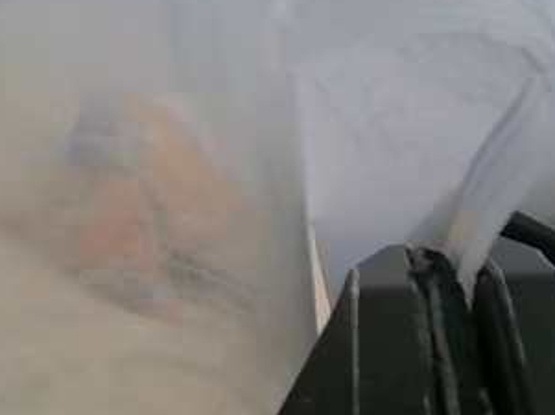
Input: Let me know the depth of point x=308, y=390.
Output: 64 millimeters
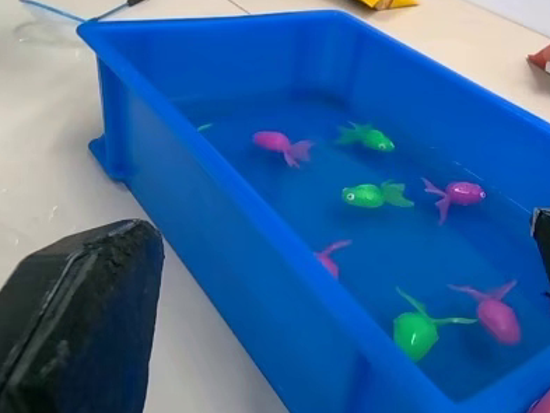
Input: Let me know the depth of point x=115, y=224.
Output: 90 millimeters
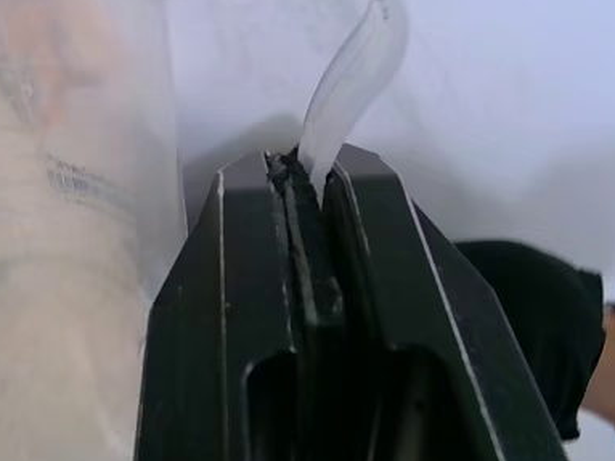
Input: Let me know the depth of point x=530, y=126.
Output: 843 millimeters
